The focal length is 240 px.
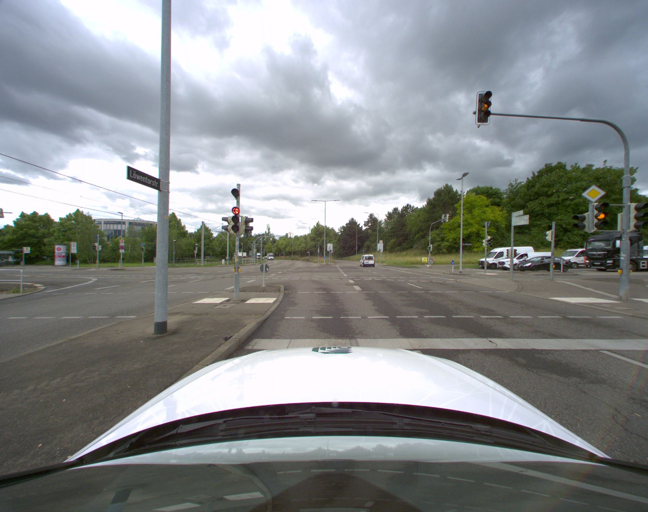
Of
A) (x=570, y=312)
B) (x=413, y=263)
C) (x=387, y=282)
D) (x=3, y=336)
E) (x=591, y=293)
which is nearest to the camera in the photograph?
(x=3, y=336)

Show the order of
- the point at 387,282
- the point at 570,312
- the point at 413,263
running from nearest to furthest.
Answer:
the point at 570,312 < the point at 387,282 < the point at 413,263

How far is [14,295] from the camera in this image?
32.3 feet

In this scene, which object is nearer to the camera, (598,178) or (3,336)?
(3,336)

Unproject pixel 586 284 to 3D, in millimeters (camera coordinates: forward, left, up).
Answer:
(11623, -12380, -1418)

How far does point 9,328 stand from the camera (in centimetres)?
527

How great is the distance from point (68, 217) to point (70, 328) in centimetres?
7137

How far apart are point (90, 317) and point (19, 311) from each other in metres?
3.02

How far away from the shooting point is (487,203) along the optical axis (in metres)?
48.7

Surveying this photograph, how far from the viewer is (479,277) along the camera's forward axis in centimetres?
1670

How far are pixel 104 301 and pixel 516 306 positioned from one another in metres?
13.6

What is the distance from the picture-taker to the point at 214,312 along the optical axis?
6418 millimetres

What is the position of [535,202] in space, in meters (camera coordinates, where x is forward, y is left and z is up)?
(44.55, -37.94, 9.35)

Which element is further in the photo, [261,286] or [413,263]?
[413,263]

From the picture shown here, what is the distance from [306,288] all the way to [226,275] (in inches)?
454

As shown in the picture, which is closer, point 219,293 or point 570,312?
point 570,312

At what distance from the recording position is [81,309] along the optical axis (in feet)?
23.7

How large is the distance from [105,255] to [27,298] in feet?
192

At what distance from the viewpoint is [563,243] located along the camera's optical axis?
41630 millimetres

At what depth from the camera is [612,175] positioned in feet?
129

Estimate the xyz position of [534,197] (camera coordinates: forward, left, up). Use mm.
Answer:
(45189, -38399, 10565)

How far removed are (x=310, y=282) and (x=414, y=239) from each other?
5738 centimetres

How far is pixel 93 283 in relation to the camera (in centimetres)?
1471
